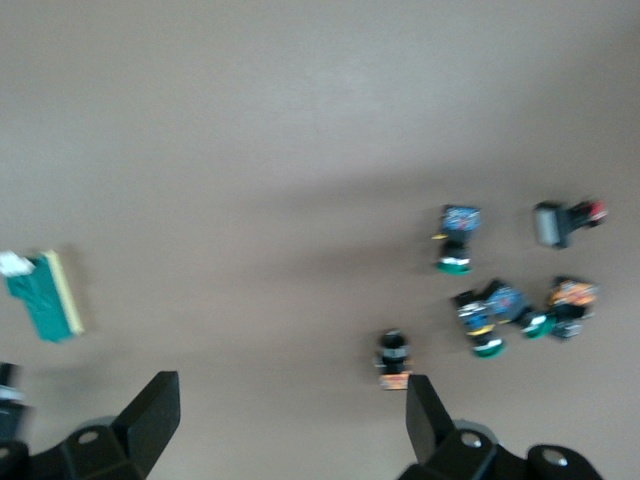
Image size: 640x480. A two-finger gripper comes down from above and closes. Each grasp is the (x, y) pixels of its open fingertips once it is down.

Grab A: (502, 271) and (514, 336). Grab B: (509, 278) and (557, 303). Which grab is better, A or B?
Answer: A

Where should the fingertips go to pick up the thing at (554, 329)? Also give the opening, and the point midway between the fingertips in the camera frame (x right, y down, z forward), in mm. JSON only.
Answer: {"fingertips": [[516, 274], [520, 337]], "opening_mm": 85, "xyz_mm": [238, 79, 468]}

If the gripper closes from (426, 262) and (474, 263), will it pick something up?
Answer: Yes

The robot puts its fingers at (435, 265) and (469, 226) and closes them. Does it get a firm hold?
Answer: No

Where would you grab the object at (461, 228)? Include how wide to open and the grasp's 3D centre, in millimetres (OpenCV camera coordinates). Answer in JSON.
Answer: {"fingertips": [[426, 243], [486, 221]], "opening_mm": 72, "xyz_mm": [156, -10, 452]}

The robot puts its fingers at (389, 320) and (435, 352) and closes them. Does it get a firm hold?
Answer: No

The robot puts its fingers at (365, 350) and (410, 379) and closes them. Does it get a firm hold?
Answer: Yes

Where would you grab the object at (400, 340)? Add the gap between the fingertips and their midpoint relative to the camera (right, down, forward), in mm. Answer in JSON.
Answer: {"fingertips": [[369, 359], [414, 356]], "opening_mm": 59, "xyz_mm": [90, 151, 503]}

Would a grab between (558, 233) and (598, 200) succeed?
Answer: No

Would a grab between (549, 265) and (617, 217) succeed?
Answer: No

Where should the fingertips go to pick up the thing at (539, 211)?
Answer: [[564, 191], [570, 248]]

